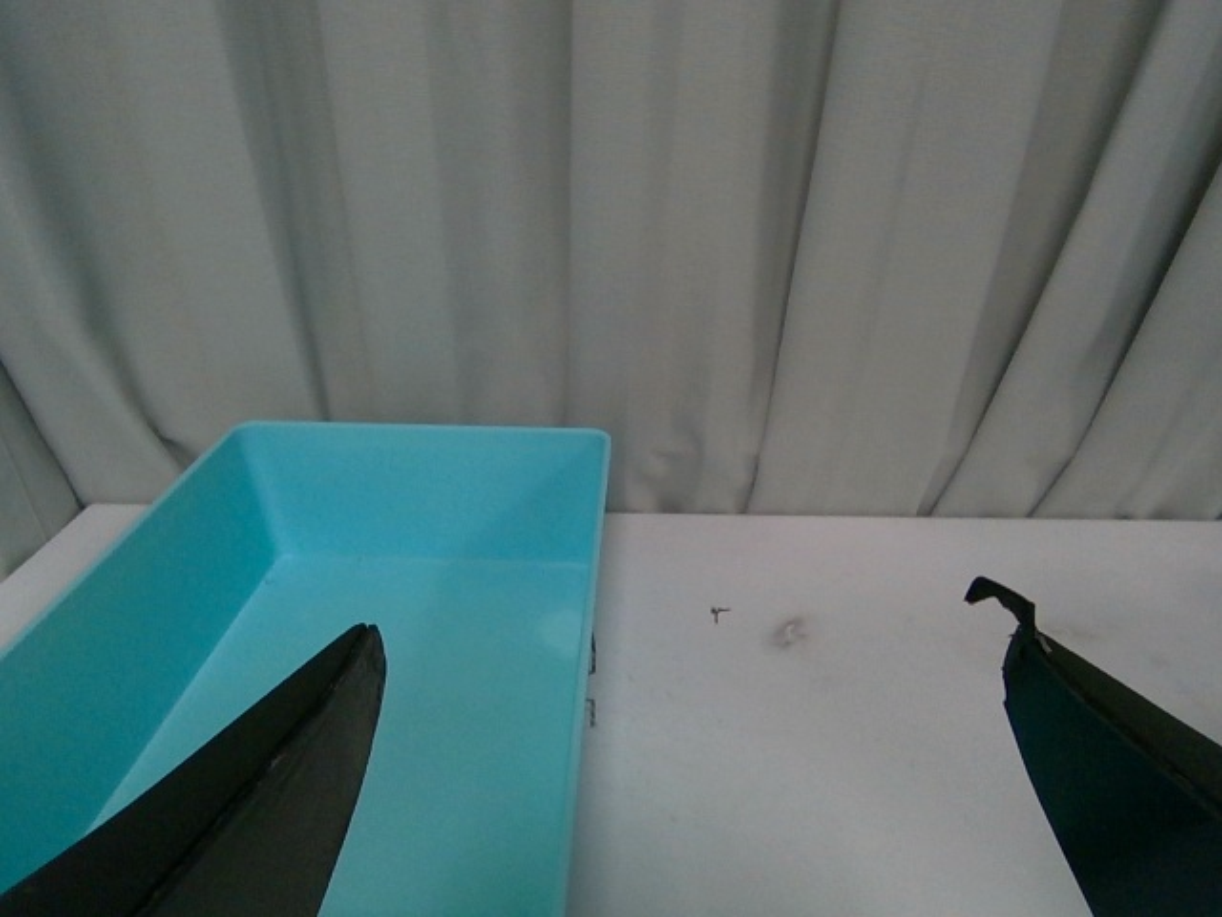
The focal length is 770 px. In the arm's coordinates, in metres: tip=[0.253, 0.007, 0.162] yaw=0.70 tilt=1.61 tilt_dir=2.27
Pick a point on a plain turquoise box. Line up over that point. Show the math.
Plain turquoise box: at (478, 788)
Spot straight below the gripper: below the picture
Gap right in the picture ≈ -0.068 m
Gap up in the picture ≈ 0.176 m
Picture right, in the arm's axes = (cos(yaw), sin(yaw)) = (cos(0.70), sin(0.70)) = (0.765, 0.644)
Picture up, in the arm's axes = (-sin(yaw), cos(yaw)) = (-0.644, 0.765)
Move = gap right · picture right + gap up · picture up = -0.068 · (0.765, 0.644) + 0.176 · (-0.644, 0.765) = (-0.165, 0.091) m
Goal = tip + move = (0.253, 0.007) + (-0.165, 0.091) = (0.088, 0.098) m
Length of the move = √((-0.165)² + 0.091²) = 0.188 m
Lined up already (within 0.02 m)? 0.188 ≥ 0.02, so no
